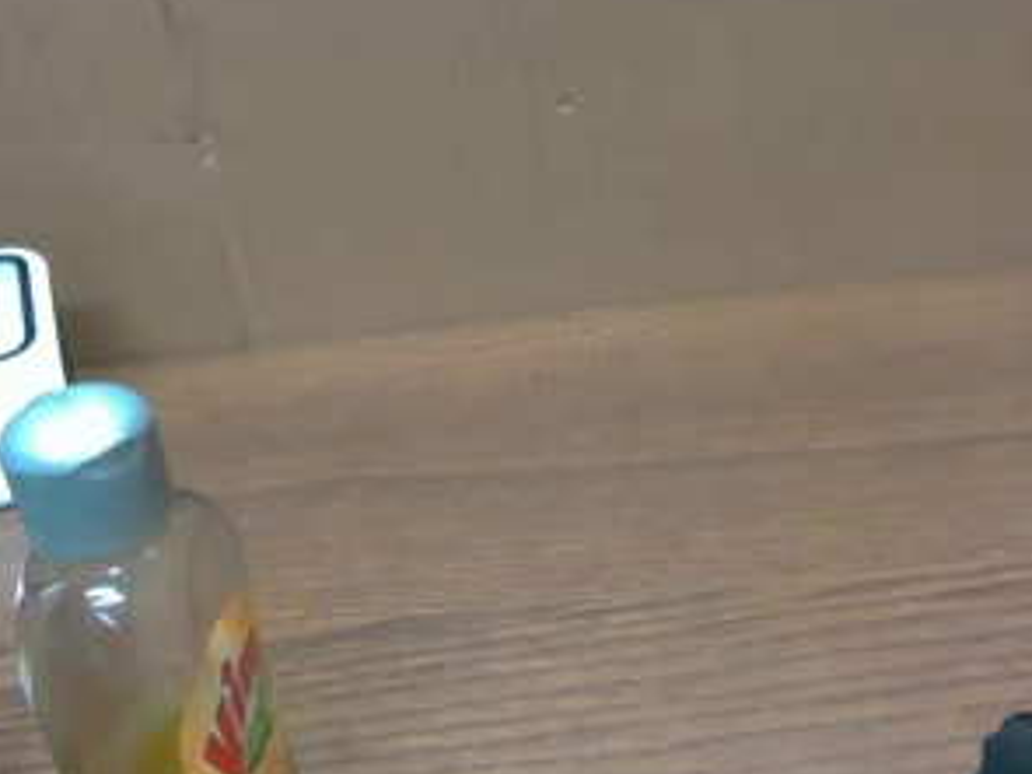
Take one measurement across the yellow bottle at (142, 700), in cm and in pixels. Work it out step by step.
Physical size ≈ 4.8 cm
Opposite edges: (44, 731), (268, 662)
Size in the image = √((268 - 44)² + (731 - 662)²) = 234 px
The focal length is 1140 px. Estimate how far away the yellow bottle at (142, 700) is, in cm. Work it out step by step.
Distance from the camera = focal length × physical size / size in the image = 1140 × 4.8 / 234 = 23.4 cm
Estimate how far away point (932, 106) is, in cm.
57.9
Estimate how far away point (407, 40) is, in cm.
58.4
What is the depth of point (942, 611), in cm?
37.4
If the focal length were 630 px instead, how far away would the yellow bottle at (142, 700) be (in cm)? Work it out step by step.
Distance from the camera = focal length × physical size / size in the image = 630 × 4.8 / 234 = 12.9 cm
